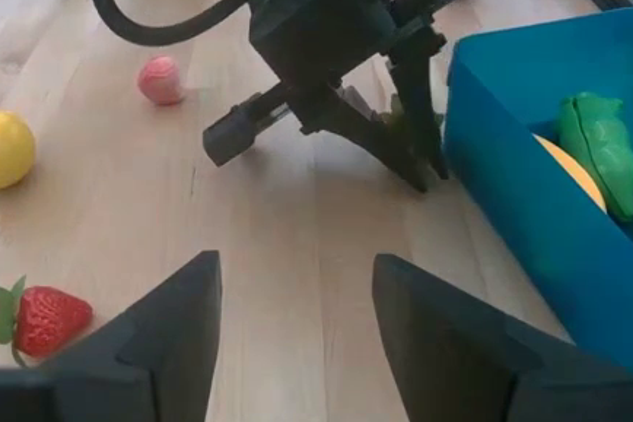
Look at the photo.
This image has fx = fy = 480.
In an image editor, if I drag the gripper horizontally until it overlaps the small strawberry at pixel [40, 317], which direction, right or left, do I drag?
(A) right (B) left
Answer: B
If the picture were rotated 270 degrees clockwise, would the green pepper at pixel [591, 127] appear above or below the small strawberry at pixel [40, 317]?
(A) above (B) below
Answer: A
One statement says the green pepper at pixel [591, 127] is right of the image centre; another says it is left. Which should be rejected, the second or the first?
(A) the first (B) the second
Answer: B
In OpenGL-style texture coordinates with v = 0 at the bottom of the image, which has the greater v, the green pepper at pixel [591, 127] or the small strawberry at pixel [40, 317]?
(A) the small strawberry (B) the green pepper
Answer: B
